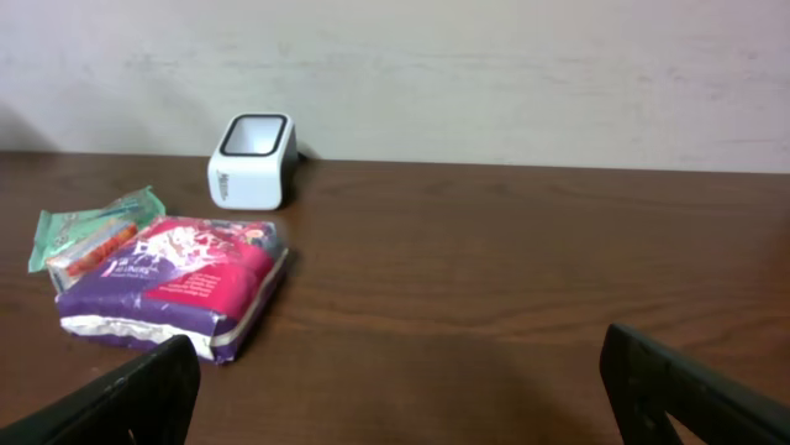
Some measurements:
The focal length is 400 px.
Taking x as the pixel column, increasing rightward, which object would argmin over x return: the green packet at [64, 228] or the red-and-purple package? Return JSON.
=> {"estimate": "the green packet"}
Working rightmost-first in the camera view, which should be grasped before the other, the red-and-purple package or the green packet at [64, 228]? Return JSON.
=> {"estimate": "the red-and-purple package"}
